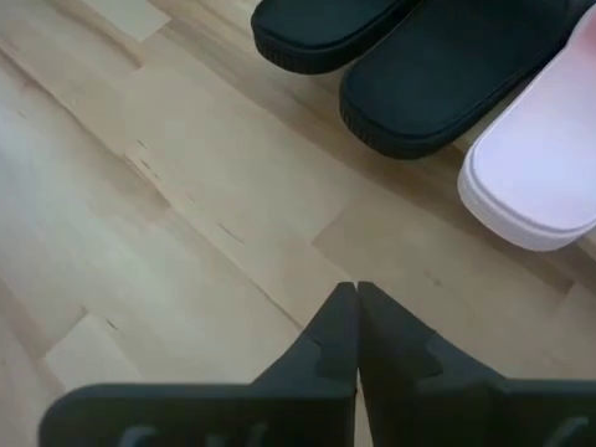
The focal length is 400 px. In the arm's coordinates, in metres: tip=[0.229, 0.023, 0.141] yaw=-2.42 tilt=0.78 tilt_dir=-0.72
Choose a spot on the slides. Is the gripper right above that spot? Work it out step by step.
Slides: at (584, 137)
Spot straight below the gripper: (370, 357)
Offset right in the picture ≈ 0.124 m
Offset up in the picture ≈ 0.109 m
Picture right, in the arm's axes = (cos(yaw), sin(yaw)) = (cos(-2.42), sin(-2.42)) = (-0.751, -0.661)
Picture up, in the arm's axes = (-sin(yaw), cos(yaw)) = (0.661, -0.751)
Move = offset right × picture right + offset up × picture up = 0.124 × (-0.751, -0.661) + 0.109 × (0.661, -0.751) = (-0.021, -0.164) m
Goal = tip + move = (0.229, 0.023) + (-0.021, -0.164) = (0.208, -0.141) m
Length of the move = √((-0.021)² + (-0.164)²) = 0.165 m
Lined up (within 0.02 m)? 0.165 ≥ 0.02, so no
